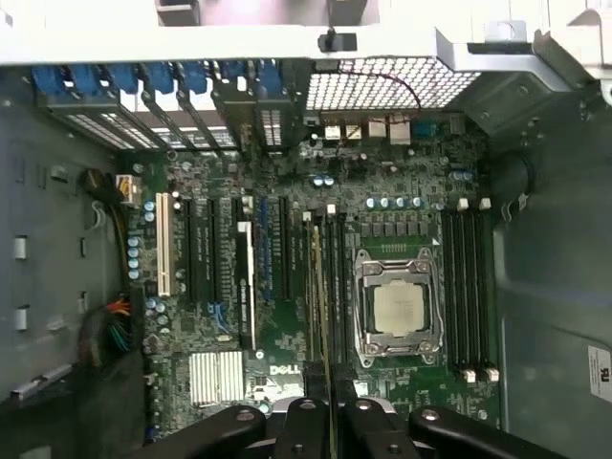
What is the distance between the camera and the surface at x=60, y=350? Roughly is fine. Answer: Approximately 23 cm
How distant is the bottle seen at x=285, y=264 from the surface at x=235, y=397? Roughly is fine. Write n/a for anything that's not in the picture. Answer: n/a
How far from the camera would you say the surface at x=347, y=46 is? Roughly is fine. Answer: Approximately 19 cm
